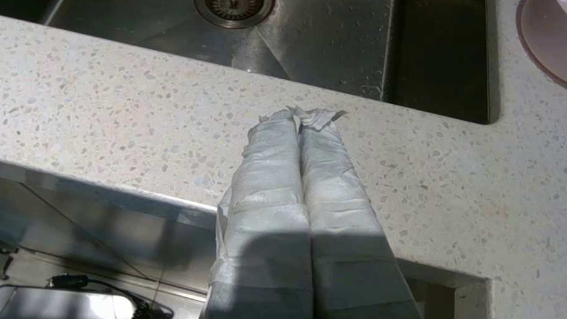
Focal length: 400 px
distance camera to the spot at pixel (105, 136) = 0.233 meters
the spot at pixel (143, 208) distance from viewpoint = 0.243 meters
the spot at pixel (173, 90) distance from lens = 0.251 meters
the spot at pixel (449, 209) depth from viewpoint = 0.240 meters
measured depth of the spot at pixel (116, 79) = 0.250 meters
